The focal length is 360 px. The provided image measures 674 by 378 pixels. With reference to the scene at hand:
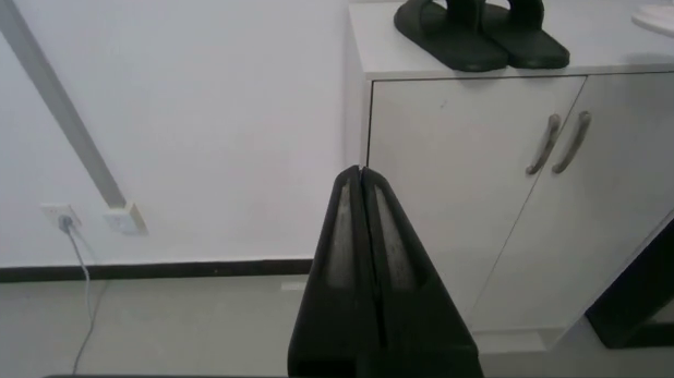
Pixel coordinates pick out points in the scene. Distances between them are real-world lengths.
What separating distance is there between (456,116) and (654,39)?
0.234 meters

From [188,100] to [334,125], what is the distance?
0.258 m

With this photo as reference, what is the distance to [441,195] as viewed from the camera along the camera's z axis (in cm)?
44.8

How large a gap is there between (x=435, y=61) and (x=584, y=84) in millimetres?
156

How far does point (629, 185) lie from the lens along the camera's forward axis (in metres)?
0.465

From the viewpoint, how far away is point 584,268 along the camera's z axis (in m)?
0.576

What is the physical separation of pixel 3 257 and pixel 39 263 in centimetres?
7.6

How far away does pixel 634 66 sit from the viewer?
0.355 meters

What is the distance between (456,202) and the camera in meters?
0.459

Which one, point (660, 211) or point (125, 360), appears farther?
point (125, 360)

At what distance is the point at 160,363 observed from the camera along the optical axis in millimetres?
775

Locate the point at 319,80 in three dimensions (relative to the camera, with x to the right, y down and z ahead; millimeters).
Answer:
(-30, -182, 598)

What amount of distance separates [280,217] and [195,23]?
1.380 ft

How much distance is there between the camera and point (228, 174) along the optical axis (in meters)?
0.716

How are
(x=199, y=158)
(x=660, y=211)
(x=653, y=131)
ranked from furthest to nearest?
(x=199, y=158) > (x=660, y=211) > (x=653, y=131)

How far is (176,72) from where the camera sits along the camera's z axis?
1.898 ft

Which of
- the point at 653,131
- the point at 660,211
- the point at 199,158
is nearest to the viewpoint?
the point at 653,131

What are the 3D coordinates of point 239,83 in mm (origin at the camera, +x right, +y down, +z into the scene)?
(-164, -177, 596)

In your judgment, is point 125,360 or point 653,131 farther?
point 125,360

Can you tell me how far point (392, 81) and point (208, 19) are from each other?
34.5 cm

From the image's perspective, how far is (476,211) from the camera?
47.5 cm

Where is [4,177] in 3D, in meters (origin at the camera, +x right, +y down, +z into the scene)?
(-0.665, -0.024, 0.697)
